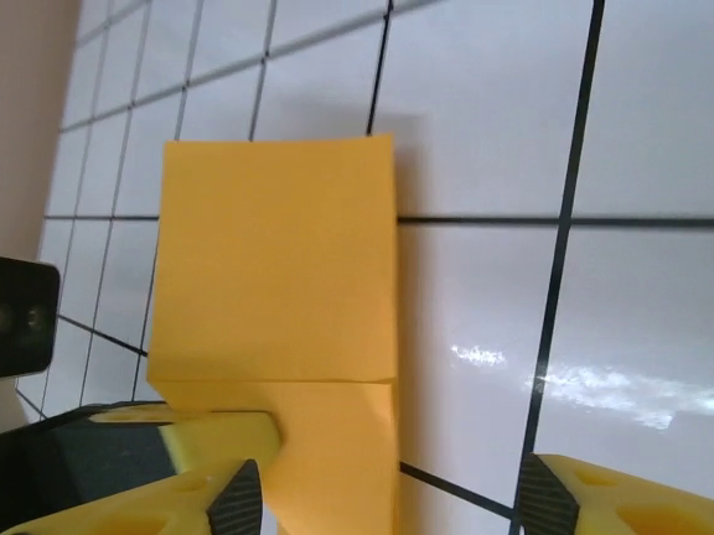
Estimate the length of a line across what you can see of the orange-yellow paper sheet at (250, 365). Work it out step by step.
Actual span ≈ 9.5 cm
Edge pixels: (149, 366), (395, 365)
Span in pixels = sqrt((395 - 149)^2 + (366 - 365)^2) = 246 px
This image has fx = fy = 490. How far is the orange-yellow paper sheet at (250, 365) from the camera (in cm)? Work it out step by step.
Distance = focal length * actual span / span in pixels = 490 * 9.5 / 246 = 18.9 cm
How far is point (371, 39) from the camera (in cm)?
23.7
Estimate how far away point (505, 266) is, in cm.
17.6
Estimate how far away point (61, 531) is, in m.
0.06
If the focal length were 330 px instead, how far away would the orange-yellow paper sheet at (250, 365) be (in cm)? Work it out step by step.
Distance = focal length * actual span / span in pixels = 330 * 9.5 / 246 = 12.7 cm
